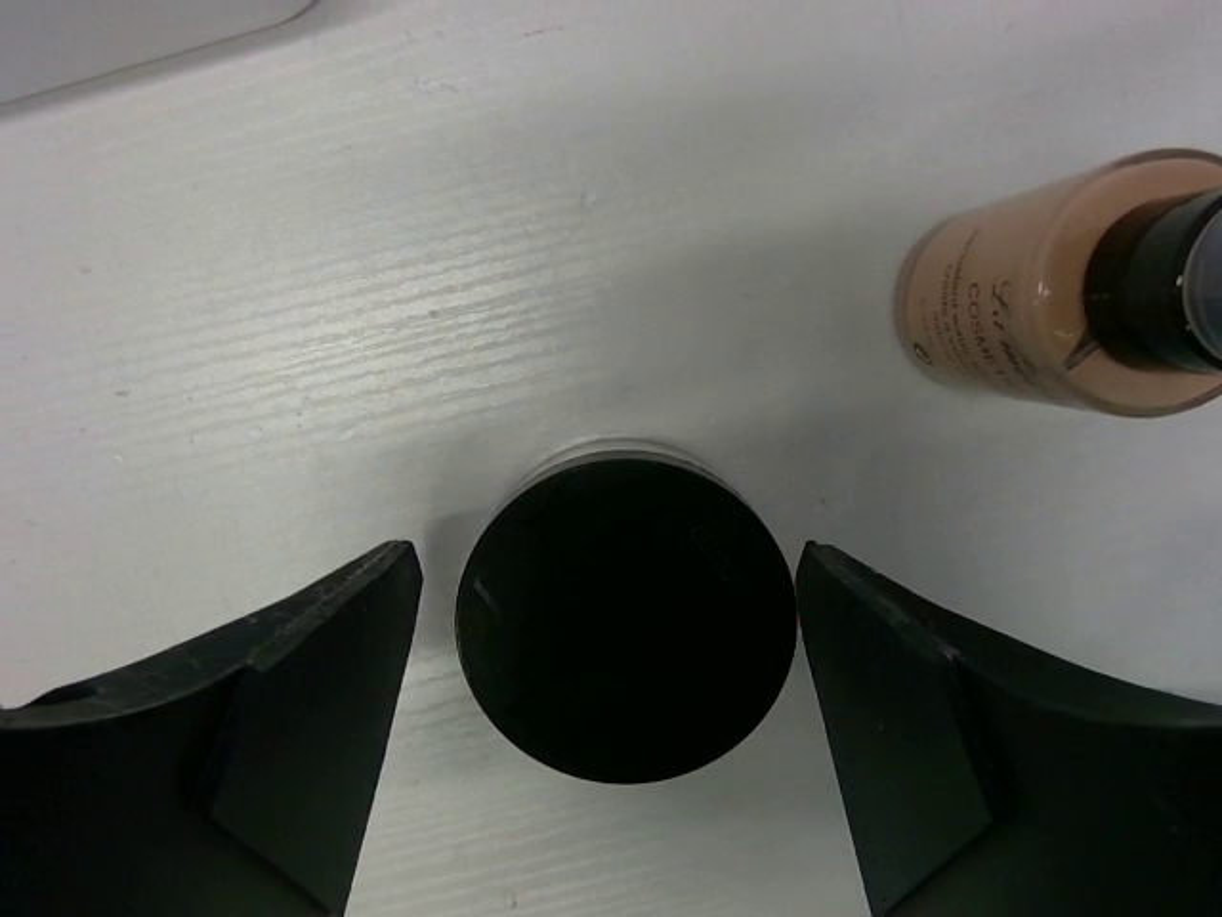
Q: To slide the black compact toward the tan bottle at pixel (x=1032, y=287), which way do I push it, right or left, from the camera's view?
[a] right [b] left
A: [a]
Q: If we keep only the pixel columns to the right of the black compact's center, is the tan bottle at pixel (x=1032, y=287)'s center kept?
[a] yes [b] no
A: [a]
